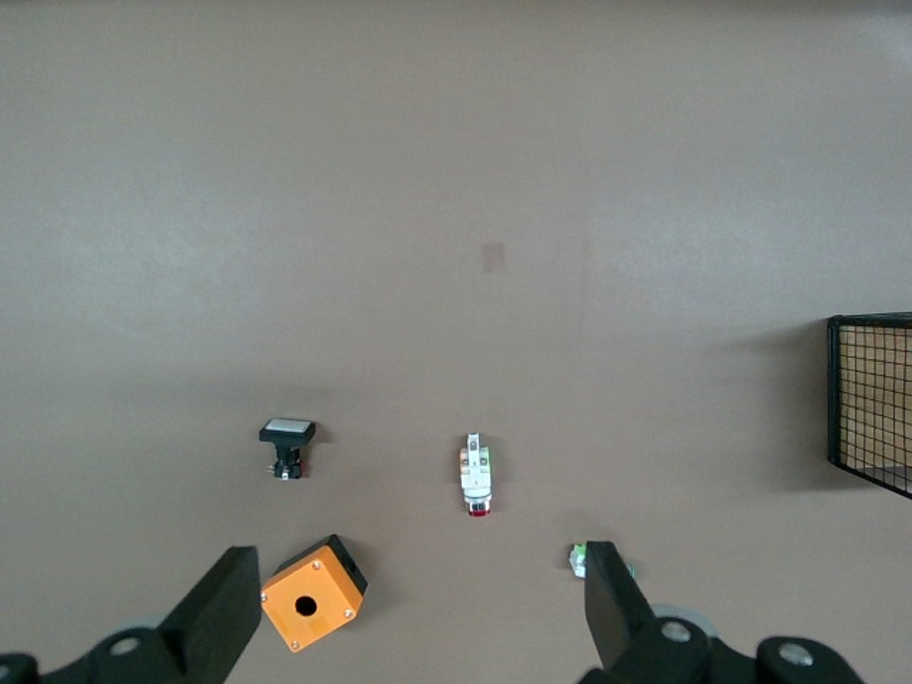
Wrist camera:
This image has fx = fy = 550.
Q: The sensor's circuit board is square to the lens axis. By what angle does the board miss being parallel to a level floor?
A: Around 5°.
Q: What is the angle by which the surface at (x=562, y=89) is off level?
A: Around 0°.
